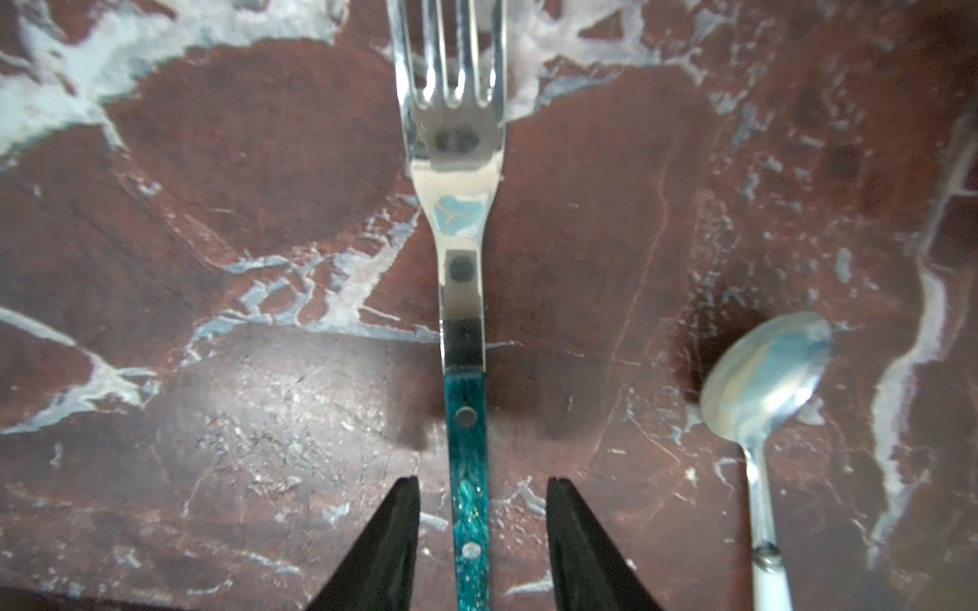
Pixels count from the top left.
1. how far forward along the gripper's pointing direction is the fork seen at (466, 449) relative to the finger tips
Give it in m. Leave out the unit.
0.010
